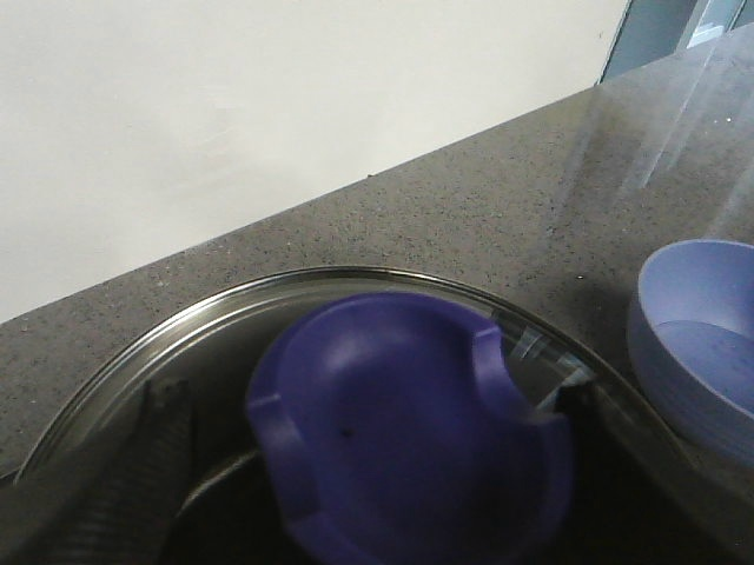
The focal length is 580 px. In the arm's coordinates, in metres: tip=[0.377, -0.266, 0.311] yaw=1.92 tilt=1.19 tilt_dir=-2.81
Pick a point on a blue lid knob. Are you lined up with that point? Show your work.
Blue lid knob: at (407, 437)
Where the gripper would land if it went straight down: (375, 424)
Gap right in the picture ~ 0.007 m
Gap up in the picture ~ -0.002 m
Picture right, in the arm's axes = (cos(yaw), sin(yaw)) = (cos(1.92), sin(1.92)) = (-0.342, 0.940)
Picture up, in the arm's axes = (-sin(yaw), cos(yaw)) = (-0.940, -0.342)
Move = gap right * picture right + gap up * picture up = 0.007 * (-0.342, 0.940) + (-0.002) * (-0.940, -0.342) = (-0.001, 0.007) m
Goal = tip + move = (0.377, -0.266) + (-0.001, 0.007) = (0.376, -0.259) m
Distance to move = sqrt((-0.001)**2 + 0.007**2) = 0.007 m
Lined up (within 0.02 m)? 0.007 < 0.02, so yes
